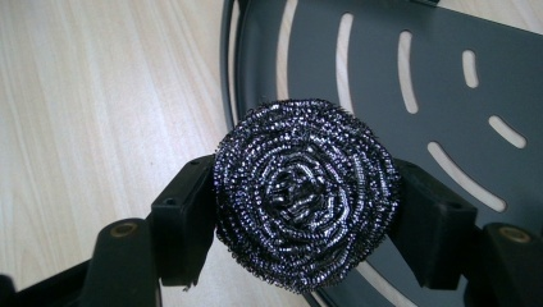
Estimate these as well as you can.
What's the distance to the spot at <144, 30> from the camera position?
The picture puts the spot at <144, 30> at a depth of 8.1 inches.
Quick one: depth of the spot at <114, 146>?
The spot at <114, 146> is at a depth of 7.7 inches.
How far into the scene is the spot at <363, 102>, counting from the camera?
Looking through the camera, the spot at <363, 102> is about 7.2 inches away.
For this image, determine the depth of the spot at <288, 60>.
In camera coordinates, the spot at <288, 60> has a depth of 7.5 inches.
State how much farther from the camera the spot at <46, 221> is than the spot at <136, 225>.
Along the viewing axis, the spot at <46, 221> lies beyond the spot at <136, 225> by 5.0 inches.
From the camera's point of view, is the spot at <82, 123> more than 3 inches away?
yes
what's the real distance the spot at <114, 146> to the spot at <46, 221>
The estimated distance from the spot at <46, 221> to the spot at <114, 146> is 2.8 inches.
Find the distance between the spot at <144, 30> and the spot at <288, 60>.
The 3D distance between the spot at <144, 30> and the spot at <288, 60> comes to 4.4 inches.
